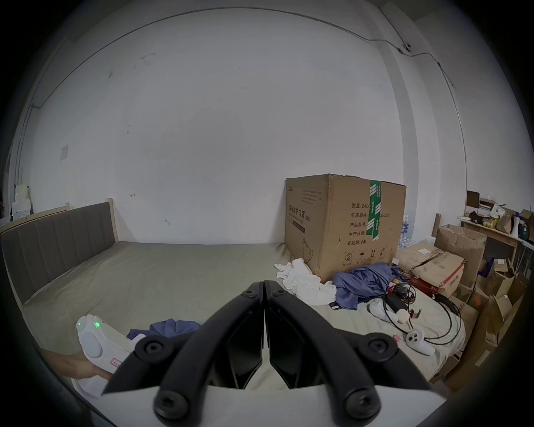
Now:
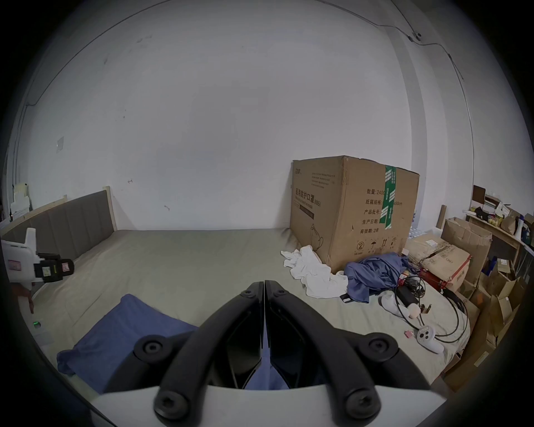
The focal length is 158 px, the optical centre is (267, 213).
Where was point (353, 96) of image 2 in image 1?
[343, 114]
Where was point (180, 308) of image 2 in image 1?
[179, 312]
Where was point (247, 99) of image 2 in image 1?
[243, 120]
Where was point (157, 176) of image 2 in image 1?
[158, 191]
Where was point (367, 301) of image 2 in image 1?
[355, 308]
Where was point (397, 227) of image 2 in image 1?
[385, 238]
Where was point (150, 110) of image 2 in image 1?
[153, 128]
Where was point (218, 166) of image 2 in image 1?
[216, 184]
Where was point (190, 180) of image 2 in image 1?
[190, 197]
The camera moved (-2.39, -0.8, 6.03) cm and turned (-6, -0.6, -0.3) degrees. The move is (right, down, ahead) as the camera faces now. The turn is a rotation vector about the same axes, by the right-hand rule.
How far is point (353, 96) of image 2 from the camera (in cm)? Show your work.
Match in image 1: (343, 114)
Lens distortion: too large to triangulate
Depth ~ 94.6 cm
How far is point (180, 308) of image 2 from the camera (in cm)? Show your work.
Match in image 1: (179, 312)
Lens distortion: too large to triangulate
Depth ~ 40.9 cm
